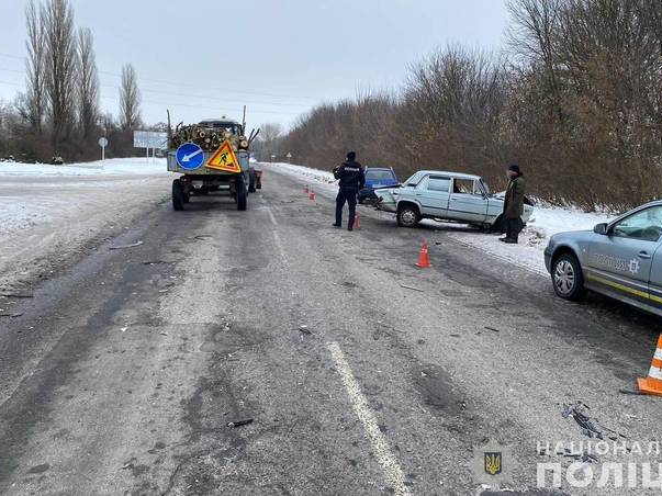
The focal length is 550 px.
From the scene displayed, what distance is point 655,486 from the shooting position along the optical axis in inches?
124

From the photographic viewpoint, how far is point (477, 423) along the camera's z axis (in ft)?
12.6

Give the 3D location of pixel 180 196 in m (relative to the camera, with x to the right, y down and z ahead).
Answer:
(-4.69, -1.60, 17.27)

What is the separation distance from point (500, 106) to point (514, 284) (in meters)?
21.9

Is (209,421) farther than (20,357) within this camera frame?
No

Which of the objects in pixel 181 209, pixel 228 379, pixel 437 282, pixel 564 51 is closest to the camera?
pixel 228 379

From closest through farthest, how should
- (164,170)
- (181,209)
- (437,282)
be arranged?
(437,282) → (181,209) → (164,170)

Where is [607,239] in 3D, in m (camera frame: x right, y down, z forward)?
(3.42, -0.10, 6.68)

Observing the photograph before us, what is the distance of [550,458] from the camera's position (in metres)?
3.42

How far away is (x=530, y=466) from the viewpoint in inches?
130

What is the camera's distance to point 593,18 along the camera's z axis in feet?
68.3

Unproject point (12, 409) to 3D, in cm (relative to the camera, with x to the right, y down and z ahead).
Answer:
(-226, 115, 396)

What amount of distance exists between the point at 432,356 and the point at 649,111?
15052 millimetres

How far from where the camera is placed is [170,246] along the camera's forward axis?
35.5 ft

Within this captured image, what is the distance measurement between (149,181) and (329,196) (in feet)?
46.4

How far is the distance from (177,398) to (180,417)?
0.30 m

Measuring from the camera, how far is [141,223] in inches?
559

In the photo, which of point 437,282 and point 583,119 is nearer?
point 437,282

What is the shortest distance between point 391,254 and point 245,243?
119 inches

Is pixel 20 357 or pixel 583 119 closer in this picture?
pixel 20 357

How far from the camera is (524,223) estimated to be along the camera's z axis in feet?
46.0

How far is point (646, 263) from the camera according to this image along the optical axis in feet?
19.2

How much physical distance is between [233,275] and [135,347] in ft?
10.2
